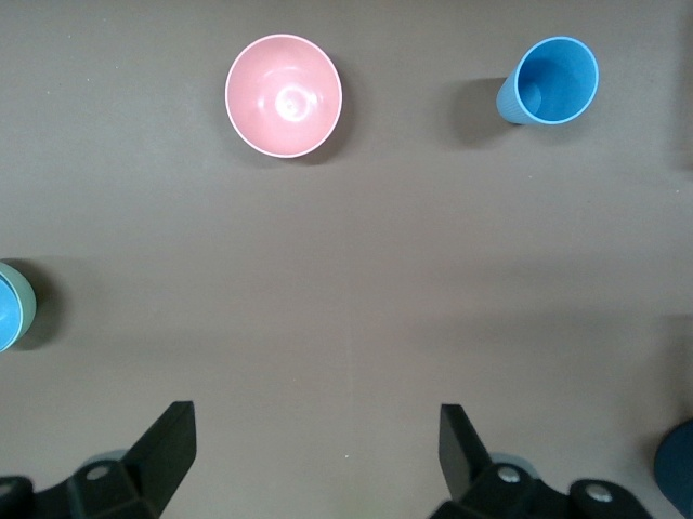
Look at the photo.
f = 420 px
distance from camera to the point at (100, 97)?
approximately 543 millimeters
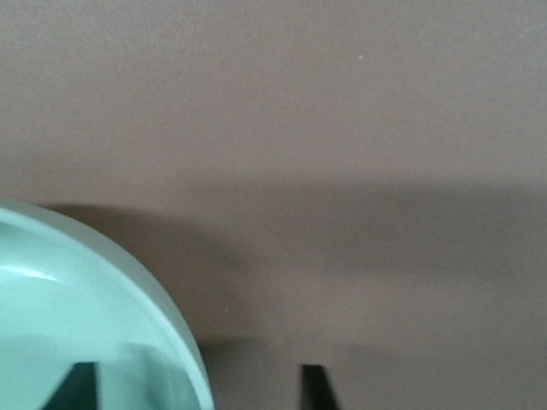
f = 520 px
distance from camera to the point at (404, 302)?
approximately 181 millimeters
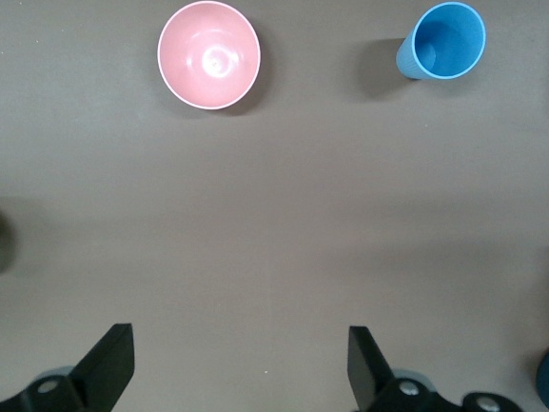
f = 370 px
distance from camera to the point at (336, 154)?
approximately 551 millimeters
